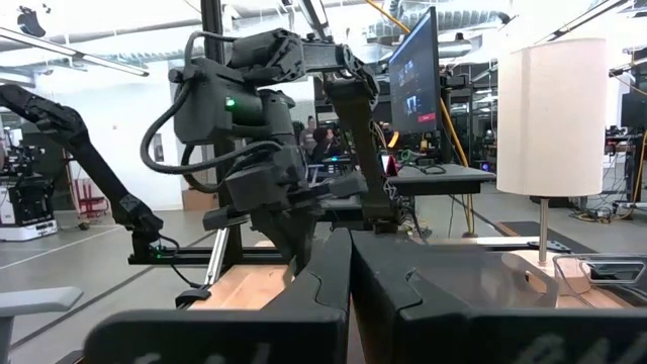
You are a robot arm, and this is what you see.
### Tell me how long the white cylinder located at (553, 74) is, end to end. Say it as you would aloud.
Twenty-four centimetres

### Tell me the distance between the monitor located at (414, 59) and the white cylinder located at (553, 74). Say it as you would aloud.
Seventy-two centimetres

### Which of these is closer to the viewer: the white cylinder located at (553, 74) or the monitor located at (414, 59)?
The white cylinder

